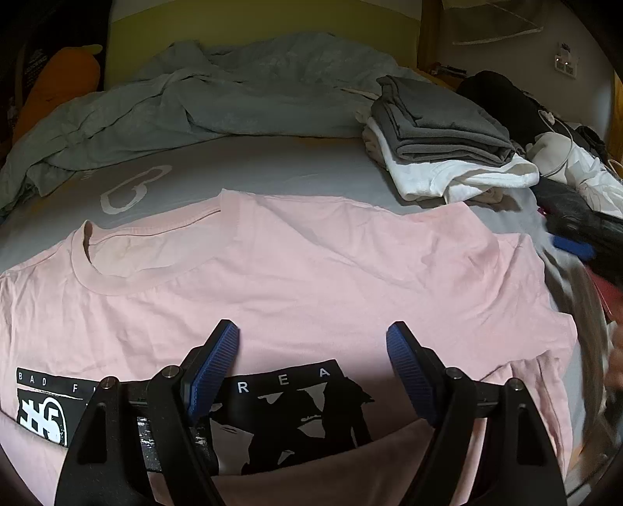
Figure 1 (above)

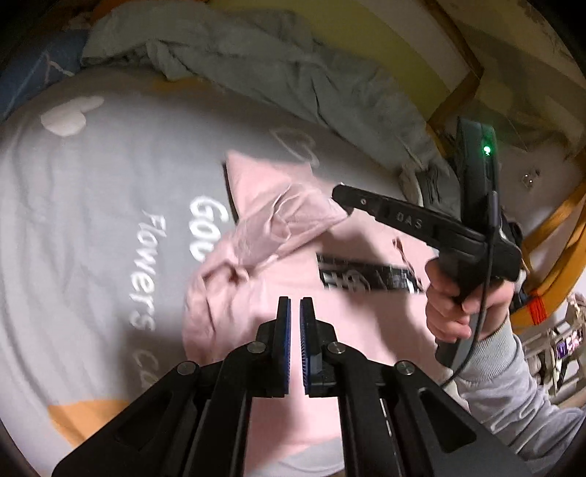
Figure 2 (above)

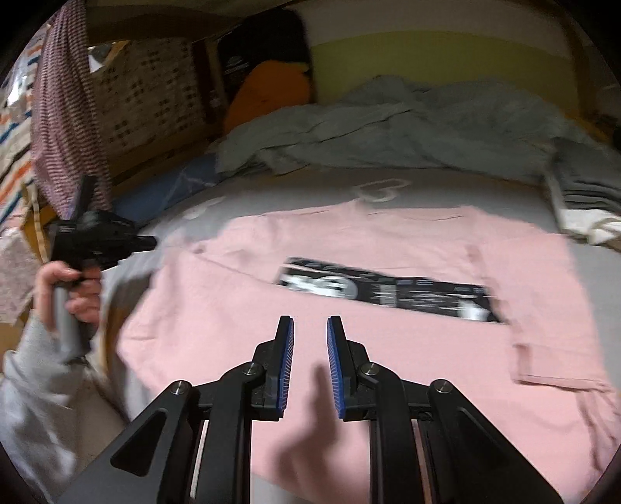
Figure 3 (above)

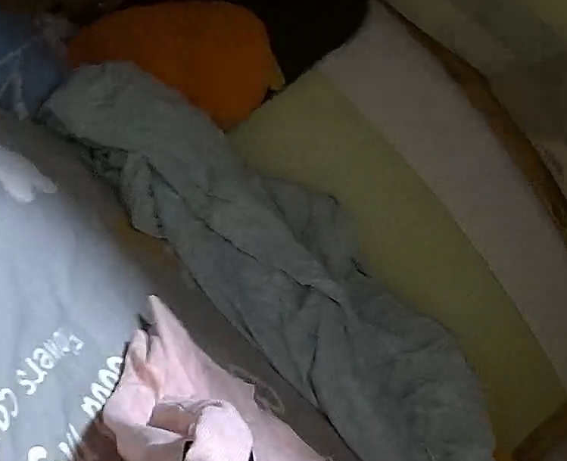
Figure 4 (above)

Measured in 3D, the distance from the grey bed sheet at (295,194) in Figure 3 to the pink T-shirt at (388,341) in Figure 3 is 39.3 centimeters.
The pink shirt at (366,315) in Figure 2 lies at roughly 22.5 centimeters from the camera.
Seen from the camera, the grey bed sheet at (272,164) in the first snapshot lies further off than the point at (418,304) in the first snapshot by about 16.4 centimeters.
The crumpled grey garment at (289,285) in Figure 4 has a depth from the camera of 86.9 centimeters.
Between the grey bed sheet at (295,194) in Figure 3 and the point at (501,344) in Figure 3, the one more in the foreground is the point at (501,344) in Figure 3.
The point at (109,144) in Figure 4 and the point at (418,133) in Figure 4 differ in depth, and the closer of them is the point at (109,144) in Figure 4.
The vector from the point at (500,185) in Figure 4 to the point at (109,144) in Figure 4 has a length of 113.7 centimeters.
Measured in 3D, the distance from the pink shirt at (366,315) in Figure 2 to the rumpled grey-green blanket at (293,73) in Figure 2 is 59.9 centimeters.
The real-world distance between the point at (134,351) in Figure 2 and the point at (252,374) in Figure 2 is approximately 9.7 centimeters.
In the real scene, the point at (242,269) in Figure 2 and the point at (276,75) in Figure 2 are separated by 54.7 centimeters, point to point.
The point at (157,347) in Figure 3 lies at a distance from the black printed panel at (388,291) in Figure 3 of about 22.6 centimeters.
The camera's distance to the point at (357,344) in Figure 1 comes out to 11.3 centimeters.
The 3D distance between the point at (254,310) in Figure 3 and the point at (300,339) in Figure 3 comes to 5.7 centimeters.
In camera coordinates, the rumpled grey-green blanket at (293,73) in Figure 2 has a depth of 47.9 centimeters.
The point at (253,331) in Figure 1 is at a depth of 11.5 centimeters.
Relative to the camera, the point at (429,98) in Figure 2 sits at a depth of 101.3 centimeters.
